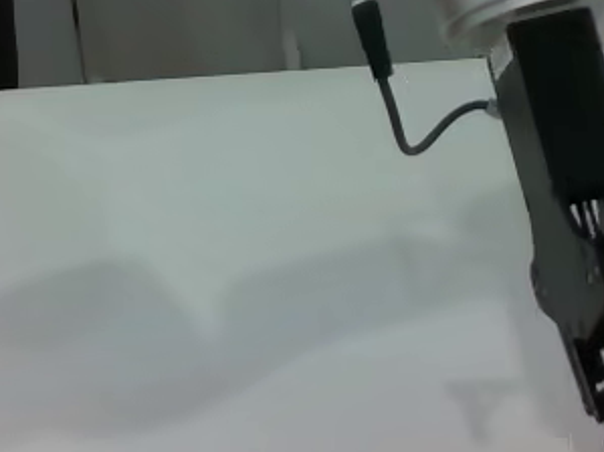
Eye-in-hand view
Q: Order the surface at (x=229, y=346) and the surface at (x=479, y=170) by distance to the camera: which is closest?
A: The surface at (x=229, y=346).
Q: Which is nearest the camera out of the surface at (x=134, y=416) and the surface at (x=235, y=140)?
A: The surface at (x=134, y=416).
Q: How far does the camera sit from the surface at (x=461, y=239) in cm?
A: 61.4 cm.
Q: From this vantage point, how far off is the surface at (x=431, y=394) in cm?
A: 51.5 cm.
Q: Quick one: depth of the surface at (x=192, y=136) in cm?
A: 69.9 cm.
